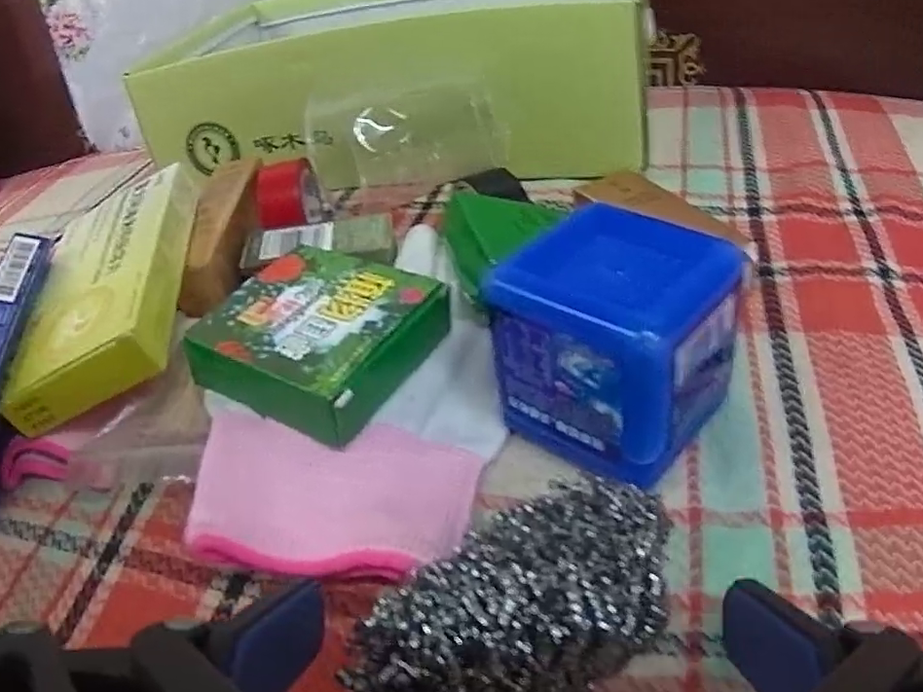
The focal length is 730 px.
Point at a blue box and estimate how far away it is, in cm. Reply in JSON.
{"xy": [616, 316], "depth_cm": 16.8}
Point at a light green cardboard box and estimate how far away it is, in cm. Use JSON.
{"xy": [535, 40], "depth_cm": 28.9}
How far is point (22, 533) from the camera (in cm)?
20.4
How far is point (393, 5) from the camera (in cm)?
42.5
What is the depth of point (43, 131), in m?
0.537
